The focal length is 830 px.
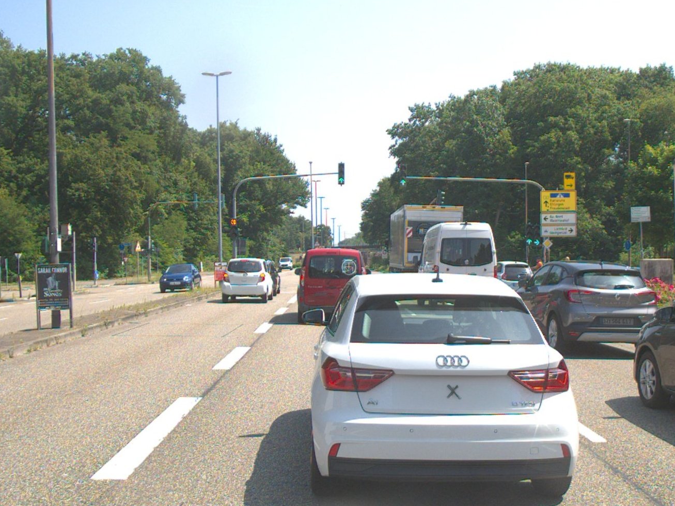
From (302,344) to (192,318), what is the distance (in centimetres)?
737

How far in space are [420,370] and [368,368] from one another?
30 centimetres

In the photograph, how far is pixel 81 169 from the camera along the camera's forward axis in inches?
3158

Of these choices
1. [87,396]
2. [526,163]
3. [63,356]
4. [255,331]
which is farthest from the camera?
[526,163]

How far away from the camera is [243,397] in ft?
30.9

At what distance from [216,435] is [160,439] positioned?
49cm

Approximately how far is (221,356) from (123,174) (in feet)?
230

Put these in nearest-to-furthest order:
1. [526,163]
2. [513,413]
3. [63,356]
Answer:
1. [513,413]
2. [63,356]
3. [526,163]

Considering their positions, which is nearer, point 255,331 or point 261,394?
point 261,394

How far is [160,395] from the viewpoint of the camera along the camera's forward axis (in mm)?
9429

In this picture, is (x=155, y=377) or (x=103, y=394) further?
(x=155, y=377)

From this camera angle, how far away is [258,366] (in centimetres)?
1206

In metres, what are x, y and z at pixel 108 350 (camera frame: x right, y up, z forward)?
(-3.83, -1.56, 14.08)

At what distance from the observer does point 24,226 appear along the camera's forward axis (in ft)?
247

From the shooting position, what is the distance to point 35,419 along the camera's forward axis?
8026mm

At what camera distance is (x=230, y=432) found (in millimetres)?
7424

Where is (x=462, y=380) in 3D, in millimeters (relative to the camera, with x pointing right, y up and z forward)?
(732, -714, 4858)

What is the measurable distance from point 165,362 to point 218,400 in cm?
346

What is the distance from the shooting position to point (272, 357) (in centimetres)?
1316

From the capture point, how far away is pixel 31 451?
22.2ft

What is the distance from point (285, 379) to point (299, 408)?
6.43 feet

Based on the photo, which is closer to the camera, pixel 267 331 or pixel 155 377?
pixel 155 377

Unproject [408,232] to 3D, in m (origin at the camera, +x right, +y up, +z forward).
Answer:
(3.07, 0.88, 36.14)
